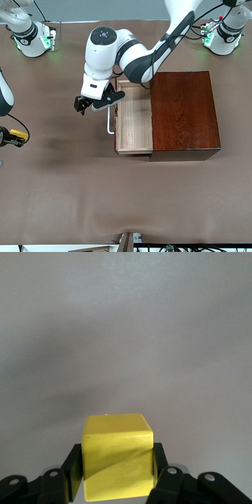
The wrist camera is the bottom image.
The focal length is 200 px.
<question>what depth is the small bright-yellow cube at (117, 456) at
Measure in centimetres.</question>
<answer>14</answer>
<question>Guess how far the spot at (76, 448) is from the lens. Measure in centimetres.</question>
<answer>15</answer>
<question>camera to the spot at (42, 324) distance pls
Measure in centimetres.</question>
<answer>30</answer>
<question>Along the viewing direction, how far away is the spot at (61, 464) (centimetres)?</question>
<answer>39</answer>
